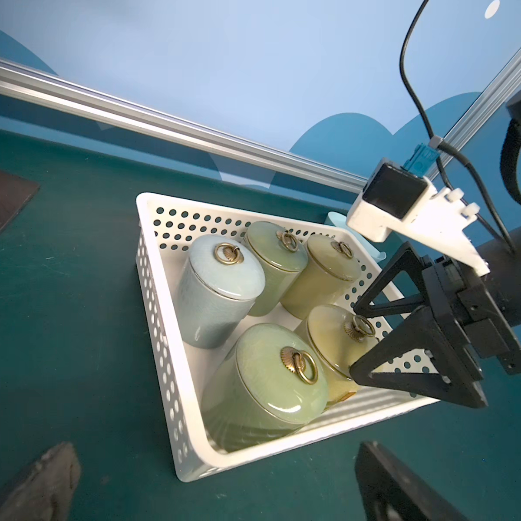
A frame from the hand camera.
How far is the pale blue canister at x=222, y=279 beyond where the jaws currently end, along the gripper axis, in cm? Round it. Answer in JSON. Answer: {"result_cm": 16}
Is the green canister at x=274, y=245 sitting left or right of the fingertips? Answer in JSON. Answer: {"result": "right"}
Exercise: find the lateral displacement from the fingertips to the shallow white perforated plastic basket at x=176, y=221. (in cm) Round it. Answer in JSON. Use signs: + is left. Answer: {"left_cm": 5}
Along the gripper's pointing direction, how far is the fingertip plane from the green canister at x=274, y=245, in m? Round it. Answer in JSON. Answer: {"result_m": 0.23}
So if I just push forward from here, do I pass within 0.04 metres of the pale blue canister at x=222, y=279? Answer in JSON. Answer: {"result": true}
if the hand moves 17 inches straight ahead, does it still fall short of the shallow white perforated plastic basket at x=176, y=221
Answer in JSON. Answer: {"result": false}
